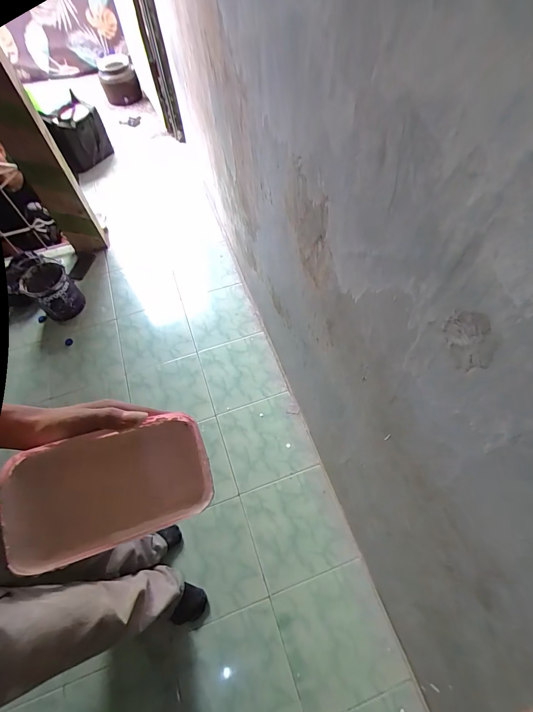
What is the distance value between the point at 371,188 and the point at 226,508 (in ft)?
3.387

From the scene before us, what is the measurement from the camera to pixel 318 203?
600 millimetres

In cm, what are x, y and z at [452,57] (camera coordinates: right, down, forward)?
(14.3, -22.9, 26.3)

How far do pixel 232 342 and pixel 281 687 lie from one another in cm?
108.4

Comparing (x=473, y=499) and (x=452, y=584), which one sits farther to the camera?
(x=452, y=584)

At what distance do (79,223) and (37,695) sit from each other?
162.7 cm

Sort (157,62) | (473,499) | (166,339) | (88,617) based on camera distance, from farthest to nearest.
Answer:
(157,62)
(166,339)
(88,617)
(473,499)

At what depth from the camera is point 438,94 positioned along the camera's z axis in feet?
0.959

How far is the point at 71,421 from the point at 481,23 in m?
0.460

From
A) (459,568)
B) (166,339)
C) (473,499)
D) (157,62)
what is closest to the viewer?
(473,499)

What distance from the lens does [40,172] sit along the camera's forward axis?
52.26 inches

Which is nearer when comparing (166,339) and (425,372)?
(425,372)

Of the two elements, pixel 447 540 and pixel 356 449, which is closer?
pixel 447 540

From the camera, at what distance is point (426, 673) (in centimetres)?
89.1

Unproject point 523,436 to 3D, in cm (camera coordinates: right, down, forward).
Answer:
(24.1, 7.5, 32.0)

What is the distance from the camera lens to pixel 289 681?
0.913 m

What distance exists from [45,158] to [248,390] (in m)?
1.166

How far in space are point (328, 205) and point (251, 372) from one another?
2.953 ft

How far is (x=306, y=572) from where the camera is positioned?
1.022 m

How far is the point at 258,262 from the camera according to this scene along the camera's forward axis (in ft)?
3.950

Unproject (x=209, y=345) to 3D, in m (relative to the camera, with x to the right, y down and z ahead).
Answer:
(-0.237, -0.044, 1.429)

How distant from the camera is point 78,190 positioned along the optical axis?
5.010 feet

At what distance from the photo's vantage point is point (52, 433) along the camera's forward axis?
1.111 ft
